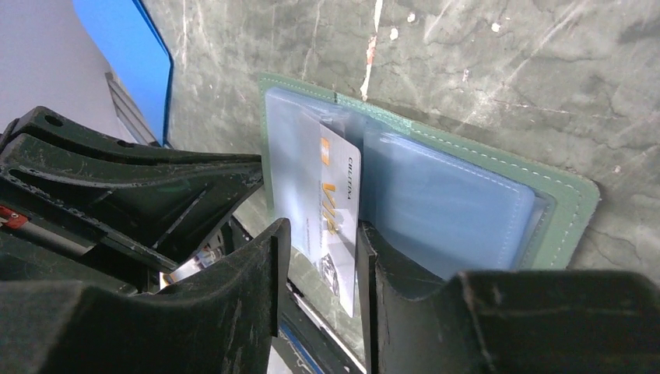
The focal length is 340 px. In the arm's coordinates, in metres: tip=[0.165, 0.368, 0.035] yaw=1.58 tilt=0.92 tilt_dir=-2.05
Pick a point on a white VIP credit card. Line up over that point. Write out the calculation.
White VIP credit card: at (336, 195)
Spot straight below the gripper: (337, 220)
Offset right in the picture ≈ -0.001 m
Offset up in the picture ≈ 0.013 m
Picture right, in the arm's axes = (cos(yaw), sin(yaw)) = (cos(1.58), sin(1.58)) = (-0.009, 1.000)
Picture up, in the arm's axes = (-sin(yaw), cos(yaw)) = (-1.000, -0.009)
Move = offset right × picture right + offset up × picture up = -0.001 × (-0.009, 1.000) + 0.013 × (-1.000, -0.009) = (-0.013, -0.001) m
Target = tip + move = (0.165, 0.368) + (-0.013, -0.001) = (0.152, 0.367) m
Distance to move = √((-0.013)² + (-0.001)²) = 0.013 m
Already lined up (within 0.02 m)? 0.013 < 0.02, so yes
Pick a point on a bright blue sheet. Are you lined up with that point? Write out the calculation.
Bright blue sheet: at (124, 47)
Spot straight below the gripper: (337, 220)
Offset right in the picture ≈ -0.345 m
Offset up in the picture ≈ 0.050 m
Picture right, in the arm's axes = (cos(yaw), sin(yaw)) = (cos(1.58), sin(1.58)) = (-0.009, 1.000)
Picture up, in the arm's axes = (-sin(yaw), cos(yaw)) = (-1.000, -0.009)
Move = offset right × picture right + offset up × picture up = -0.345 × (-0.009, 1.000) + 0.050 × (-1.000, -0.009) = (-0.047, -0.345) m
Target = tip + move = (0.165, 0.368) + (-0.047, -0.345) = (0.118, 0.023) m
Distance to move = √((-0.047)² + (-0.345)²) = 0.348 m
Lined up (within 0.02 m)? 0.348 ≥ 0.02, so no
